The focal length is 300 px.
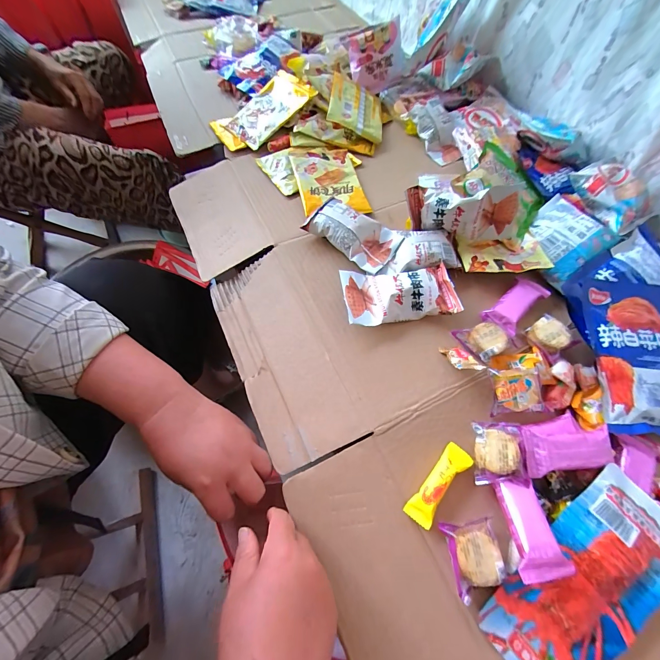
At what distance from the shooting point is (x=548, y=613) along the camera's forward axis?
0.268m

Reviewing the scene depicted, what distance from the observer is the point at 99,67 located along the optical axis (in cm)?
81.8

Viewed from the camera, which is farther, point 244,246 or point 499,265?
point 244,246

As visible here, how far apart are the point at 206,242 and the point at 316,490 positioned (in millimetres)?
378

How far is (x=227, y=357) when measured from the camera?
767 mm

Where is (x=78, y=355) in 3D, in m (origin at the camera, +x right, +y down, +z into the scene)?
(-0.245, 0.024, 0.293)

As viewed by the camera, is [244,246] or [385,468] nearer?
[385,468]

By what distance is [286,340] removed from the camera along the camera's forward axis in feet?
1.252

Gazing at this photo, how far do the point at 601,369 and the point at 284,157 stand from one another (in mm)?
537

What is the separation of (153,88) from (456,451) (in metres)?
0.905

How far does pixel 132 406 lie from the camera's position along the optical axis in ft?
0.955

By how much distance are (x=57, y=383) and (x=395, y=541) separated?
1.189ft

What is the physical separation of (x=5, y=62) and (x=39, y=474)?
102.6 cm

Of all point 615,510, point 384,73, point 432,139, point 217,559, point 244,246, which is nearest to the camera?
point 615,510

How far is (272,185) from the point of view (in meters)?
0.490

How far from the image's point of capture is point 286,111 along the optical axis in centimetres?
53.9

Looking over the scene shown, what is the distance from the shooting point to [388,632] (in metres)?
0.272

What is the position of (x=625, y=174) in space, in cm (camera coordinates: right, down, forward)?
(41.5, -21.9, 42.2)

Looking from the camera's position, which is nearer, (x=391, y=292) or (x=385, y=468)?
(x=385, y=468)

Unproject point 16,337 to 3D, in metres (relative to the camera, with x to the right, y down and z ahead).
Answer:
(-0.295, 0.007, 0.284)

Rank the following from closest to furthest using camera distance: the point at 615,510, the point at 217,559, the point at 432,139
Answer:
1. the point at 615,510
2. the point at 432,139
3. the point at 217,559

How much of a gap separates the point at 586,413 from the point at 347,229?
0.349 meters

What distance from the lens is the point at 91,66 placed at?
812 mm
